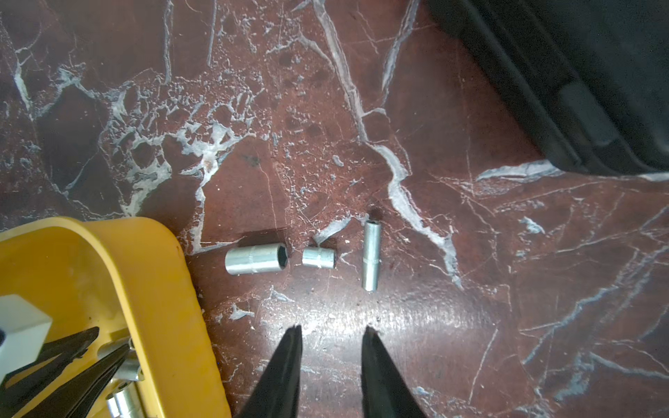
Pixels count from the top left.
> From the tips of the fingers, how far forward along the approach axis is the tray @ (x=163, y=289) in metres?
0.07
> The gripper needs to line up with the tray @ (x=163, y=289); what side-to-side move does that take in metres? Positive means right.
-0.13
